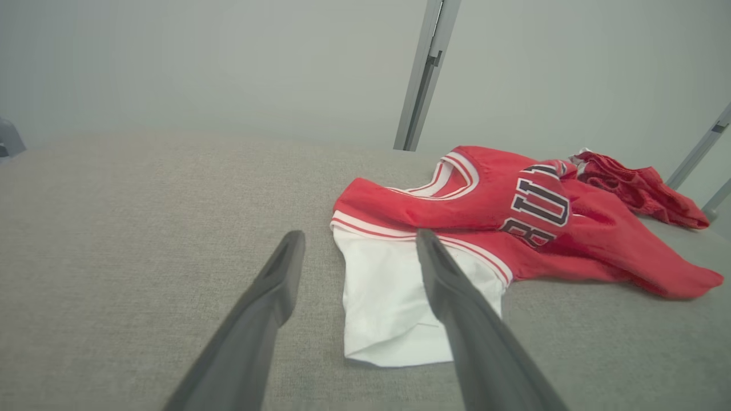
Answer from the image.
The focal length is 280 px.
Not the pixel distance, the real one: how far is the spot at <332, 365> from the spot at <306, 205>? Around 15.2 cm.
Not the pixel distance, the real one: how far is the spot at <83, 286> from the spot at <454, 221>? Around 26.8 cm.
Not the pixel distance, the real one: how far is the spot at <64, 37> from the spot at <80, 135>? Around 41.1 cm.
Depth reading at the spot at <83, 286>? Looks like 17.4 cm.
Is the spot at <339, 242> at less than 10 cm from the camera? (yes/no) no
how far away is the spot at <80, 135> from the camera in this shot Looks like 33.9 cm.
